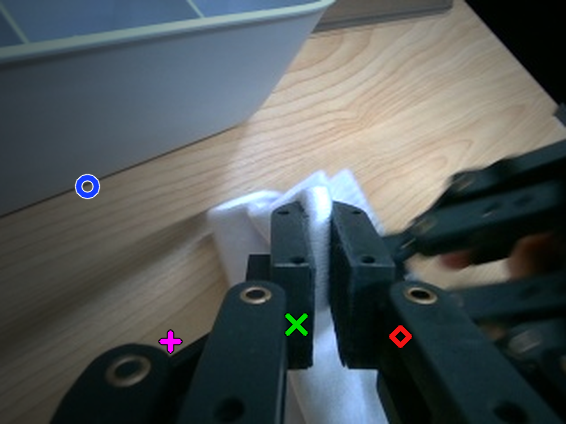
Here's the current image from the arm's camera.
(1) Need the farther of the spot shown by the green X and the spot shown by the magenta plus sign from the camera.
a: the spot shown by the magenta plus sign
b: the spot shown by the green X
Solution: a
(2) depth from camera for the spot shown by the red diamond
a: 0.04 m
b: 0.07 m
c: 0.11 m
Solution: b
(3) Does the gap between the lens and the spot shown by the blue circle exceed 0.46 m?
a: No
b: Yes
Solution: a
